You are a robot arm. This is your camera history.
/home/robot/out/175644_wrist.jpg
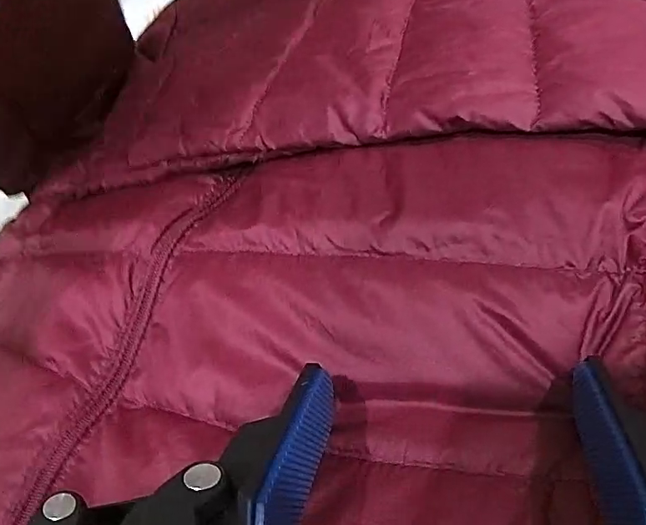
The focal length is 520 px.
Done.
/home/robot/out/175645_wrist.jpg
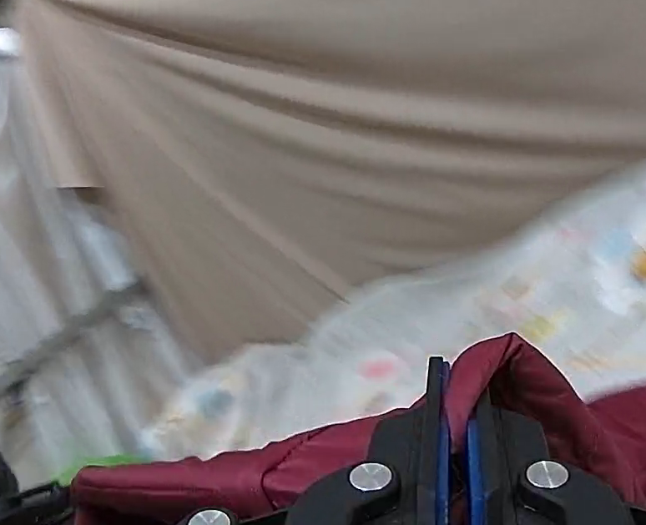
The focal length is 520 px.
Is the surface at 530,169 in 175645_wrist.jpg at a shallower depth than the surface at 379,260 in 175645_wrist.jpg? Yes.
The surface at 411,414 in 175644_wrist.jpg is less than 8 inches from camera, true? Yes.
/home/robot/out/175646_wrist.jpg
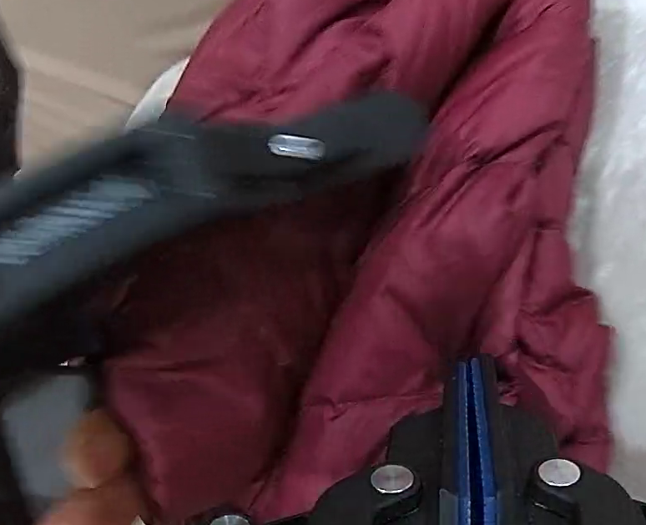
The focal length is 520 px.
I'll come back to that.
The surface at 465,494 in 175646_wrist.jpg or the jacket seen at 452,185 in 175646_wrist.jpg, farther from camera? Looks like the jacket seen at 452,185 in 175646_wrist.jpg.
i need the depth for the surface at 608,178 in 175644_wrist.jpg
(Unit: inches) Around 4.5 inches.
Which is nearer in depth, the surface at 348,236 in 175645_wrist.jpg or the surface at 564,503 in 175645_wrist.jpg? The closer one is the surface at 564,503 in 175645_wrist.jpg.
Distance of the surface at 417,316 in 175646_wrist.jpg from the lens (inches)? 5.1 inches, roughly.
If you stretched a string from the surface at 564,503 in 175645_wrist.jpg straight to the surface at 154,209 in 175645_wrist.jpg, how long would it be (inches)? roughly 39.0 inches
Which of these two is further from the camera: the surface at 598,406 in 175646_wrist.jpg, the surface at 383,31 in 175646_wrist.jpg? The farther one is the surface at 383,31 in 175646_wrist.jpg.
